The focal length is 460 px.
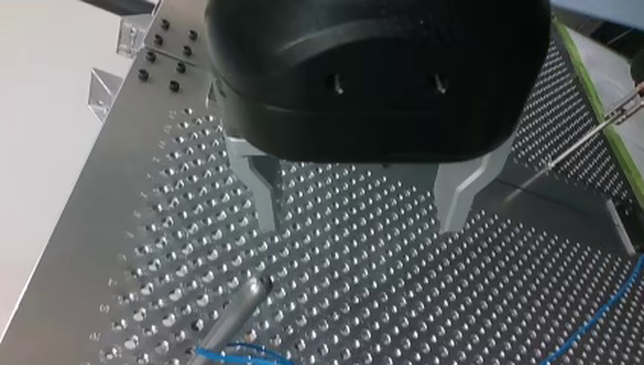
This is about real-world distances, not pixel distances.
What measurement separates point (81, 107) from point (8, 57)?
8.0cm

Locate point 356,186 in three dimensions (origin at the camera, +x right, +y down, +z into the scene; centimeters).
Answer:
(3.1, -1.1, 49.3)

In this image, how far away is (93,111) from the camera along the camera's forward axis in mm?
432

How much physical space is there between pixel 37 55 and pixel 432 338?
0.46 metres

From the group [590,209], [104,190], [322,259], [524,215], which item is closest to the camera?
[104,190]

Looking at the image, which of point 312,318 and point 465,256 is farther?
point 465,256

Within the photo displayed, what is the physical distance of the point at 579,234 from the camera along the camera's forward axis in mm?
634

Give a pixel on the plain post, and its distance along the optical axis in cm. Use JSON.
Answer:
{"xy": [237, 311], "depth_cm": 21.2}

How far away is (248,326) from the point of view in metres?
0.35

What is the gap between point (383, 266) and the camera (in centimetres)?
44.5

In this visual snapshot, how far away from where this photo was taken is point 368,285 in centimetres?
42.5

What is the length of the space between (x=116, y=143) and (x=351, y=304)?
24.4cm

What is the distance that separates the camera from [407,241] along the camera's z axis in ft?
1.58

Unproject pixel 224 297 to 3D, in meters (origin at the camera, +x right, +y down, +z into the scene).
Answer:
(-0.080, 0.077, 0.356)

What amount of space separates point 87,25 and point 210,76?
147 mm

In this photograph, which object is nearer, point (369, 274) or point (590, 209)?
point (369, 274)

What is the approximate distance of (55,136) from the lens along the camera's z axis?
0.40 metres

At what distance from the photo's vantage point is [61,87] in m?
0.43
